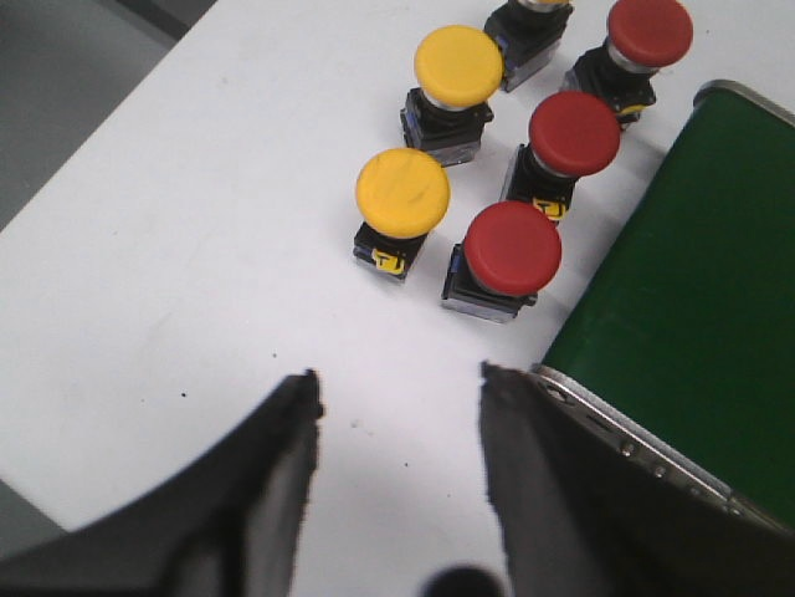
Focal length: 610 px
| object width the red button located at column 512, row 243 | 3.7 centimeters |
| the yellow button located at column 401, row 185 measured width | 3.7 centimeters |
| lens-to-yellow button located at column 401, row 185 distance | 24.3 centimeters |
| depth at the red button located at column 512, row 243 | 23.8 centimeters |
